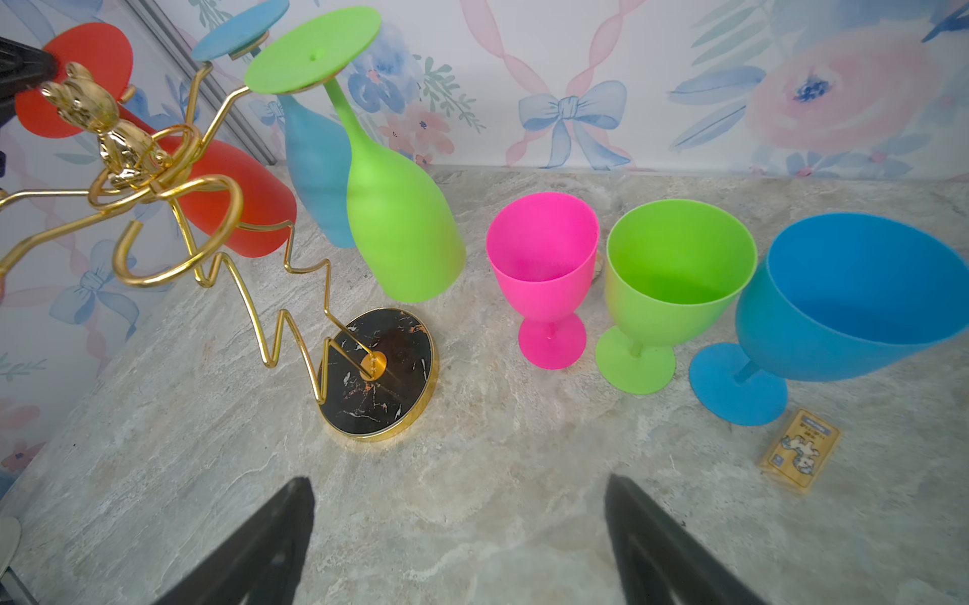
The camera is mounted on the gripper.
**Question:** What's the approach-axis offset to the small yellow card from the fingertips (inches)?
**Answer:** ~5.1 in

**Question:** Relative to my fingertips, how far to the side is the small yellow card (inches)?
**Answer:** 11.0 in to the right

